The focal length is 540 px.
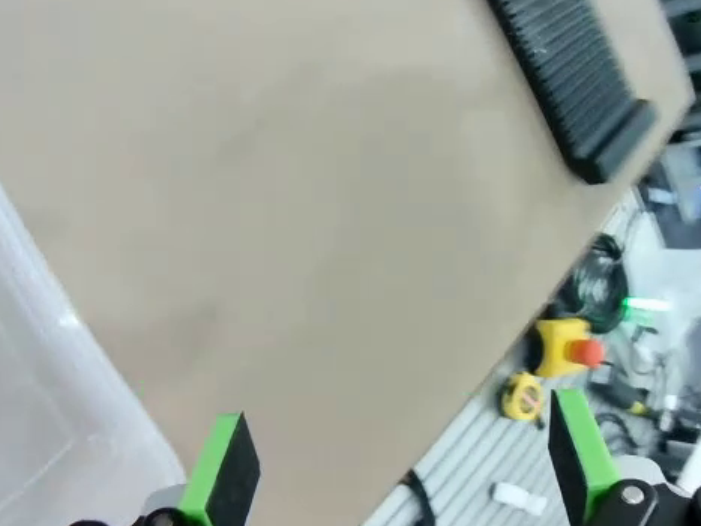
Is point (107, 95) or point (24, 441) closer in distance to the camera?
point (24, 441)

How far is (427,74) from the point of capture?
1.582ft

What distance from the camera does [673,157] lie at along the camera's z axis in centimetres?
244.8

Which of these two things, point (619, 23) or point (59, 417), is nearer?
point (59, 417)

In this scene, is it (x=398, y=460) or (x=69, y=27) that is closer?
(x=69, y=27)

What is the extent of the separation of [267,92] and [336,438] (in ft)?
0.92

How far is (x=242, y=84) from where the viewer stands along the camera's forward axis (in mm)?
390

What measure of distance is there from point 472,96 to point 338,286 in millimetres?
237

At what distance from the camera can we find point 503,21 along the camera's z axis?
1.728 ft

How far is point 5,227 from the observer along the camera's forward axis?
0.22 m

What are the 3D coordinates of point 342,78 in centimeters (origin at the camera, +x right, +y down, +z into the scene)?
(-0.7, -15.3, 43.6)

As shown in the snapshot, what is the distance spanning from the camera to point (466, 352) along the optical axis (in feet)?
1.65

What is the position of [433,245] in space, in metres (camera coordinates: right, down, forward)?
(0.074, -0.015, 0.484)

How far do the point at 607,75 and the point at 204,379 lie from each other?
57.9 centimetres

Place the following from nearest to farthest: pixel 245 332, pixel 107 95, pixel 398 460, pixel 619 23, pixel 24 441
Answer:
pixel 24 441, pixel 107 95, pixel 245 332, pixel 398 460, pixel 619 23

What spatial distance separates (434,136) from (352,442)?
0.922 feet

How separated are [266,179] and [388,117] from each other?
12.8cm

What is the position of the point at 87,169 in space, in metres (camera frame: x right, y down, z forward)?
(-0.177, -0.062, 0.333)

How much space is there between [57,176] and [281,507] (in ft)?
0.97

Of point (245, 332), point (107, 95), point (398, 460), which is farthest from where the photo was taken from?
point (398, 460)

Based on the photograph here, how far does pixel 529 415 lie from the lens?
69.5cm

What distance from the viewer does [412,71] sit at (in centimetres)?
47.3

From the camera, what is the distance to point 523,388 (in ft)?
2.28
